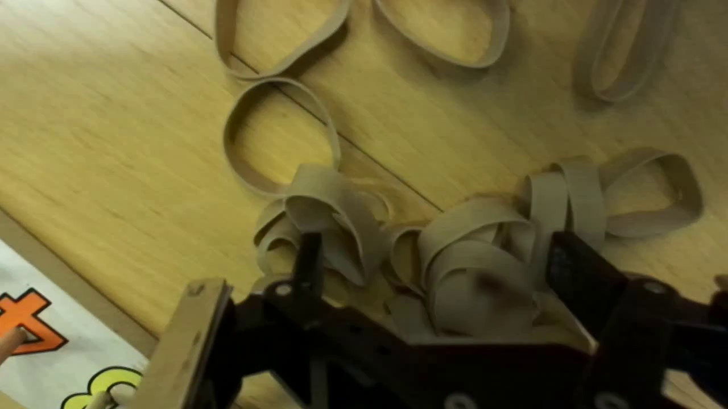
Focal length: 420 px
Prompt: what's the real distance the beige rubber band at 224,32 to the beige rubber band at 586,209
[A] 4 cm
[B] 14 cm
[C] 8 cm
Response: [B]

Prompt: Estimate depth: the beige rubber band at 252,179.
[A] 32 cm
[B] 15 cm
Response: [B]

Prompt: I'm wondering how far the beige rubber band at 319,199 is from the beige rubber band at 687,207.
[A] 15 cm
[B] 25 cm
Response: [A]

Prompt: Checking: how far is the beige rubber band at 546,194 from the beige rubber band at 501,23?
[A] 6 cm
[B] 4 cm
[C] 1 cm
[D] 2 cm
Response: [A]

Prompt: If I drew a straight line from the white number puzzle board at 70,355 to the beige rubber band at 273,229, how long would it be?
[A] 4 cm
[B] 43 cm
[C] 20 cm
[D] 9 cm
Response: [D]

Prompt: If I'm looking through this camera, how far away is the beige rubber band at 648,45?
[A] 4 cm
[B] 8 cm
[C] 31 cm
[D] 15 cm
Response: [D]

